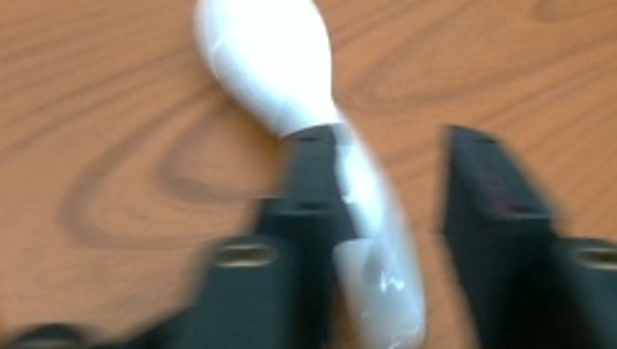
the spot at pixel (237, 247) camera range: 2.9in
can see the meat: no
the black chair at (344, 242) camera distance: no black chair in view
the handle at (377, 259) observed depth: 4.5in
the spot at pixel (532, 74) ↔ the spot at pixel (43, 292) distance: 7.1in
